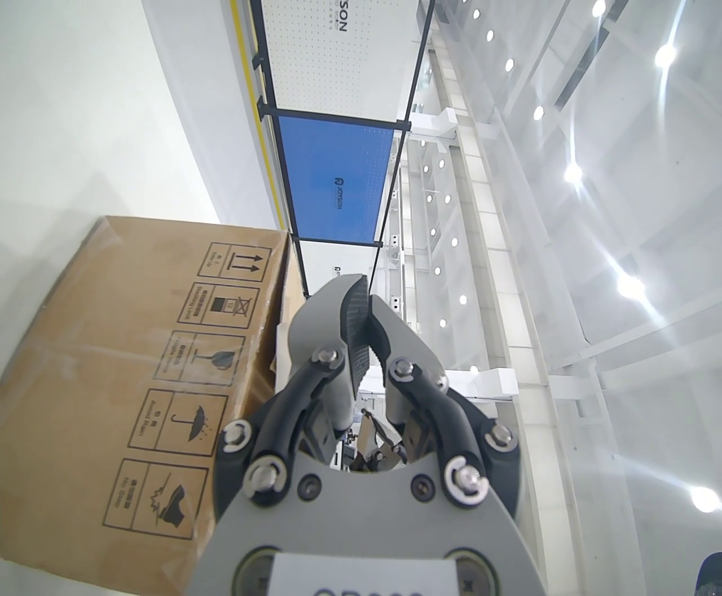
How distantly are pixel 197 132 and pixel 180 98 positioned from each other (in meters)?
0.176

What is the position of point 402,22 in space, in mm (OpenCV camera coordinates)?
(205, -1690, 1552)

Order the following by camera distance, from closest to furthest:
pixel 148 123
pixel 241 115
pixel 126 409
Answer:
pixel 126 409, pixel 148 123, pixel 241 115

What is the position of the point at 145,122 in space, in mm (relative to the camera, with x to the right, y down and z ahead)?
(-224, -176, 254)

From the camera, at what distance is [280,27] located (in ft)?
5.291

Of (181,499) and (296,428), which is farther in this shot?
(181,499)

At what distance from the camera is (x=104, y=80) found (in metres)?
0.200

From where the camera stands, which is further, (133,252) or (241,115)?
(241,115)

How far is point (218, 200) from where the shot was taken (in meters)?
1.580

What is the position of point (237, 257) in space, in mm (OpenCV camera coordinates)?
(-100, -32, 204)

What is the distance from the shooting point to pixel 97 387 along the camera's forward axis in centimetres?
15.0

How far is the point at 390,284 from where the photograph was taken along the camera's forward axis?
6.426 m

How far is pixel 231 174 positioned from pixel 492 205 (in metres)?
4.630

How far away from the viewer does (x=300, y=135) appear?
2.217 metres

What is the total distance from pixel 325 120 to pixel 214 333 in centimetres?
240.6

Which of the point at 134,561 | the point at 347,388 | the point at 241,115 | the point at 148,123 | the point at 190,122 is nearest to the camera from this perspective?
the point at 347,388

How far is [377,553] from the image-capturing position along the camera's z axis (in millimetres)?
49

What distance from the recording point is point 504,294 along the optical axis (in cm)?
454.1

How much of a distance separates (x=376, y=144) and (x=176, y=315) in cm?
242.6

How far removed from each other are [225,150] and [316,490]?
2.002m

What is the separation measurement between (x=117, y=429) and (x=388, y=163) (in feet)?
8.531

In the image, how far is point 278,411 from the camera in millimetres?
76

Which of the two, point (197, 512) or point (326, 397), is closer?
point (326, 397)
